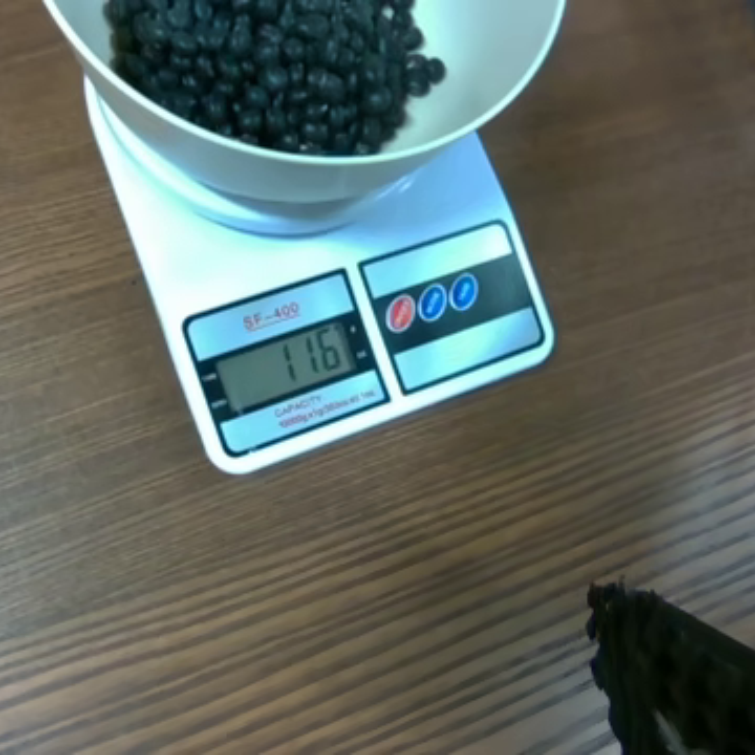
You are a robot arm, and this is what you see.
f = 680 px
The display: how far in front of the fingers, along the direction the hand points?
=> Approx. 16.8 centimetres
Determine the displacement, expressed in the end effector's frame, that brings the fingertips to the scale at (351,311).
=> 2.2 centimetres to the right; 2.2 centimetres down; 18.1 centimetres forward
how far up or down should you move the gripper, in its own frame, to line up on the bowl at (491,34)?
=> 7.6 centimetres up
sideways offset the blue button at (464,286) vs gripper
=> 6.8 centimetres to the right
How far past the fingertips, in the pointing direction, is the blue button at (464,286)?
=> Approx. 19.5 centimetres
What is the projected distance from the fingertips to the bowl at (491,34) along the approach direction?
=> Approx. 20.1 centimetres
